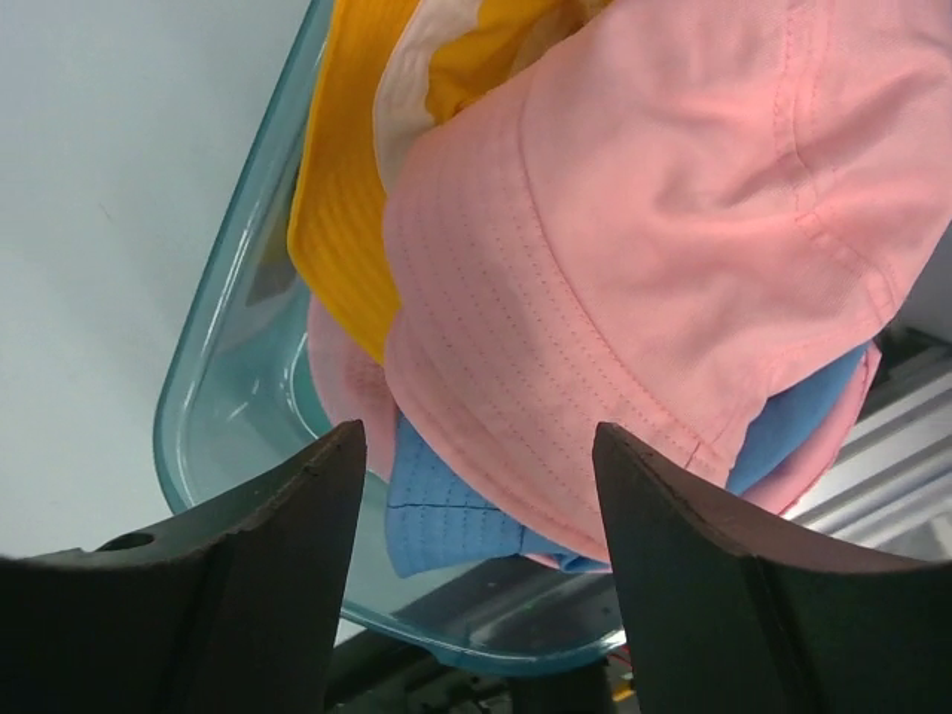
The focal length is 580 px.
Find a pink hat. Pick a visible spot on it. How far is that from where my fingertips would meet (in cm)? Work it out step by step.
Where the fingertips would meet: at (478, 426), depth ≈ 14.9 cm
Pink hat: at (689, 208), depth ≈ 18.3 cm
Forward = object depth - fingertip depth = 18.3 - 14.9 = 3.4 cm
Right of the fingertips ≈ 6.7 cm
Down from the fingertips ≈ -6.5 cm
Straight-line distance = sqrt(forward^2 + right^2 + down^2) = sqrt(3.4^2 + 6.7^2 + (-6.5)^2) = 9.9 cm
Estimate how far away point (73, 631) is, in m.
0.048
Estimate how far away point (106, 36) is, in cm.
27.4
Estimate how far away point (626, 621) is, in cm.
11.3
